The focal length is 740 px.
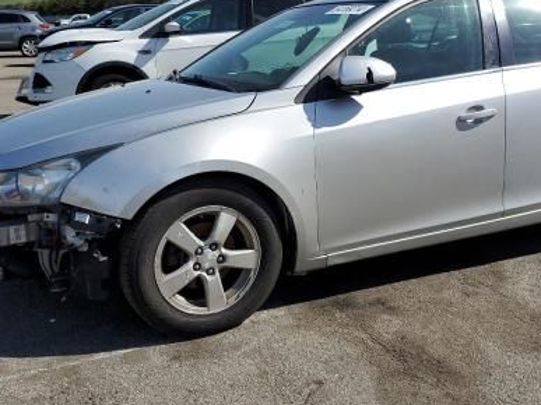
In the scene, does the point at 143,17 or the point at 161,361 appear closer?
the point at 161,361

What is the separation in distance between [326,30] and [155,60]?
5.28m

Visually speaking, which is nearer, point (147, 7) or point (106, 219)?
point (106, 219)

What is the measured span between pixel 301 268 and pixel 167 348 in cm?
76

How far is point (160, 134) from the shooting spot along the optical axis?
11.3 feet

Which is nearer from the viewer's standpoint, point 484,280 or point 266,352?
point 266,352

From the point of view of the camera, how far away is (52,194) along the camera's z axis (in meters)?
3.42

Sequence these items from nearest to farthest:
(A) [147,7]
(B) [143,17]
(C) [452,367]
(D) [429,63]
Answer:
(C) [452,367], (D) [429,63], (B) [143,17], (A) [147,7]

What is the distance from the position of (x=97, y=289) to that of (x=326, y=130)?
1311mm

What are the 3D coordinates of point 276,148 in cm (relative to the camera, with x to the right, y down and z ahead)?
(3, -26, 357)

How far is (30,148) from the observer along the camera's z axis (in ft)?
11.6

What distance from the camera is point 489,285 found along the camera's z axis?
13.6 ft

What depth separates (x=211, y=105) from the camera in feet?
11.9

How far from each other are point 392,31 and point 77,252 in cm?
198

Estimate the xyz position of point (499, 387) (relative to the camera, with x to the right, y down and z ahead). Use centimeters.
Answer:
(95, 77, 306)

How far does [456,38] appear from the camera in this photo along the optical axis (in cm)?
410

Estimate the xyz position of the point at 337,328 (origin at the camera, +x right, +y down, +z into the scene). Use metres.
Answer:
(0.33, 0.62, 3.69)

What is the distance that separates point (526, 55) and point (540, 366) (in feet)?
6.20

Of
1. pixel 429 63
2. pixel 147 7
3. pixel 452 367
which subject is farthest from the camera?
pixel 147 7

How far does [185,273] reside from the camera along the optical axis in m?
3.51

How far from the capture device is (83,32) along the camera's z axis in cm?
971

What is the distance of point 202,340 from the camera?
11.9 feet

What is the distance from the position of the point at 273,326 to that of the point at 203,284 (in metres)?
0.45
